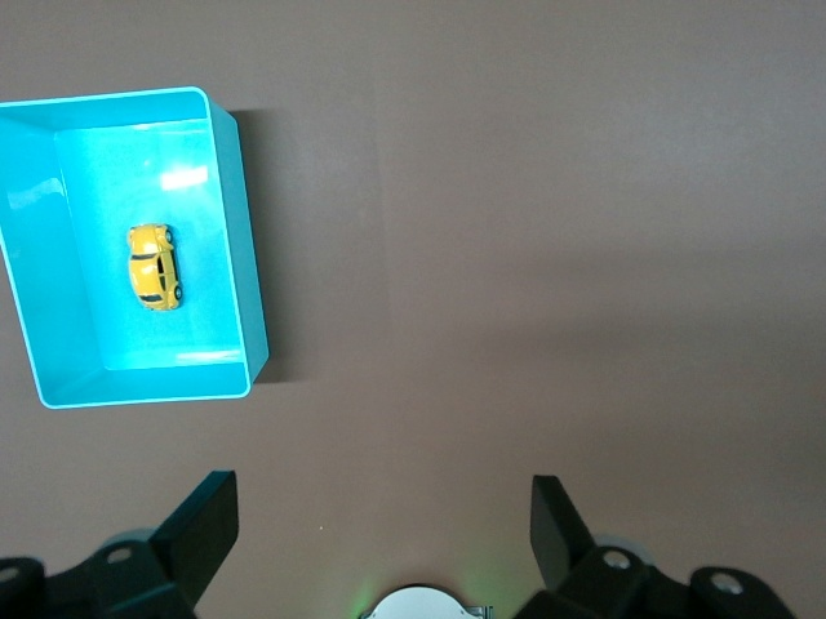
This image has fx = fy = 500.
Query: Which way must the camera pan, right or left, for the car @ [154, 266] to arrive at the middle of the frame?
Result: left
Query: Suppose two copies of the car @ [154, 266] slid sideways at the same speed in opposite directions. Which way, left or right, is the one that exits the photo first going?
Result: left
